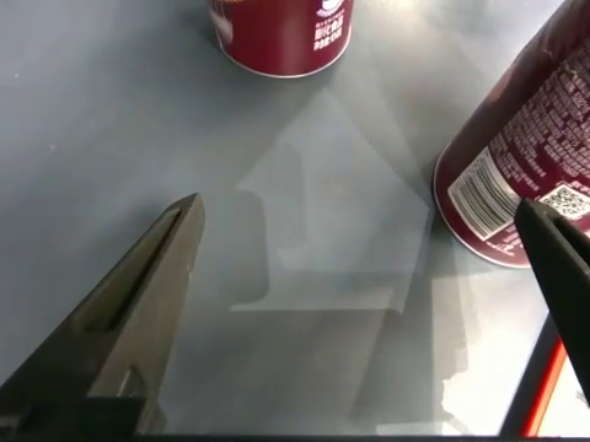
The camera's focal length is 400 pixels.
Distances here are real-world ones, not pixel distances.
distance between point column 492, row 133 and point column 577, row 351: 6.7 cm
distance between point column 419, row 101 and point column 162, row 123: 11.6 cm
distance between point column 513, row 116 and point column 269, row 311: 10.4 cm
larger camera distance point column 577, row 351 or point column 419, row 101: Point column 419, row 101
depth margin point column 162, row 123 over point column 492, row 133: 6.0 cm
